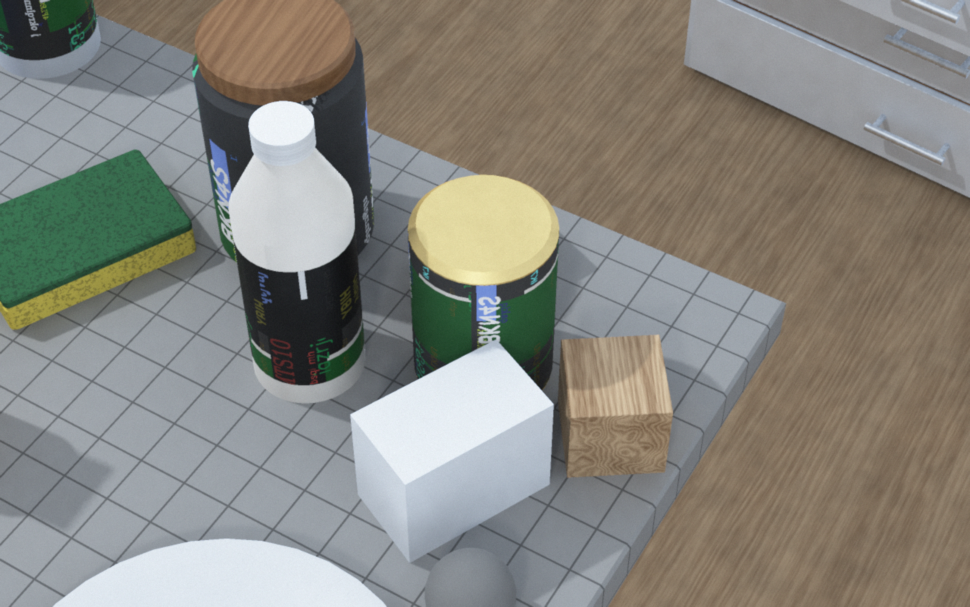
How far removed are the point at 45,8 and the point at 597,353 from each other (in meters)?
0.418

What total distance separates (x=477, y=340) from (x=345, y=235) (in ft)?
0.271

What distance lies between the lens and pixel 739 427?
197.0 cm

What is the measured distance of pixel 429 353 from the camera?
860 mm

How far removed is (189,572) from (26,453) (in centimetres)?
12.5

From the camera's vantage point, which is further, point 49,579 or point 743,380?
point 743,380

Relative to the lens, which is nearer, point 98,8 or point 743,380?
point 743,380

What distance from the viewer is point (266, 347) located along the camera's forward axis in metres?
0.865

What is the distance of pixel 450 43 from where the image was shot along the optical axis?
7.954 ft

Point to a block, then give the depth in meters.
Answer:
(452, 449), 0.789 meters

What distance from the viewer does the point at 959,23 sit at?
1924mm

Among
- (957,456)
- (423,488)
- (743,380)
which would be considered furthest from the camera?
(957,456)

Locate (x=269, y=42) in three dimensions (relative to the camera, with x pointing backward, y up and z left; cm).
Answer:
(-86.0, 13.2, 10.9)

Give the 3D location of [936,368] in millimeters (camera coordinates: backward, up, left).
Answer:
(-2029, -78, -541)

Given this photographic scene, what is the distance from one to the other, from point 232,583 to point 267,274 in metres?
0.148

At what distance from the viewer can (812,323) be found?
207.6 centimetres

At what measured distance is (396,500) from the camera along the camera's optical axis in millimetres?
798

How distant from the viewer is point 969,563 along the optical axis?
6.062 feet

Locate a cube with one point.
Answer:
[614,406]
